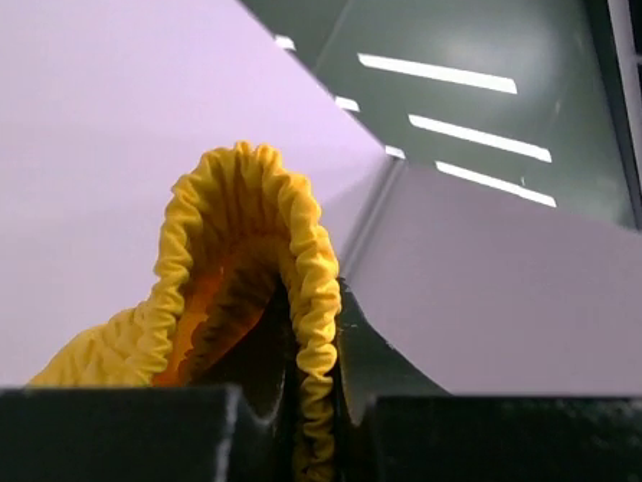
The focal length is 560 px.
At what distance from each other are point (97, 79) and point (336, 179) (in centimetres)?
52.1

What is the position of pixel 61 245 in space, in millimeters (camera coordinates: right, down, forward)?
(-320, 5, 696)

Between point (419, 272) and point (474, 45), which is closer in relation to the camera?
point (419, 272)

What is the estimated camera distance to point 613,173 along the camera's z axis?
3.22 metres

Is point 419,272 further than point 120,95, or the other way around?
point 419,272

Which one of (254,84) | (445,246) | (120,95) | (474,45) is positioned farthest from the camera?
(474,45)

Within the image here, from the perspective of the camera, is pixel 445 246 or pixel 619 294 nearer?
pixel 619 294

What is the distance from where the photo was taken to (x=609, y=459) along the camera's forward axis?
0.111 feet

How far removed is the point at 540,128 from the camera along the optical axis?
91.99 inches

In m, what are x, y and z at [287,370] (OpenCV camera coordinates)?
(-0.005, 0.020, 0.088)

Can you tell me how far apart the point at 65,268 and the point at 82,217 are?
6.6 cm

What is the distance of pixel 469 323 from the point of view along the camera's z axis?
3.290ft

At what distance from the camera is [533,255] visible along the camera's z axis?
988mm

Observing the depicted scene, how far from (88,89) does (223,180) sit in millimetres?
623

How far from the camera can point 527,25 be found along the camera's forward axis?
6.040ft

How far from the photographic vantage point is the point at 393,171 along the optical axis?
3.989ft

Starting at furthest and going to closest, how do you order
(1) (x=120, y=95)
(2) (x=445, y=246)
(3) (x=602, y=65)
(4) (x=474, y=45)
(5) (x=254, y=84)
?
(3) (x=602, y=65) → (4) (x=474, y=45) → (2) (x=445, y=246) → (5) (x=254, y=84) → (1) (x=120, y=95)

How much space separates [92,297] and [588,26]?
82.88 inches

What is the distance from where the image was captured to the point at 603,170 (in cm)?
307.2

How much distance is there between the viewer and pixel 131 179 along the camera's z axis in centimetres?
74.4

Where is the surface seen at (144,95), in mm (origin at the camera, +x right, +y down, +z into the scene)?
(-226, -186, 717)

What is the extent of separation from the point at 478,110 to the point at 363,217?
3.328 ft

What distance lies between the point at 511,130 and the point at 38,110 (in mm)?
1921
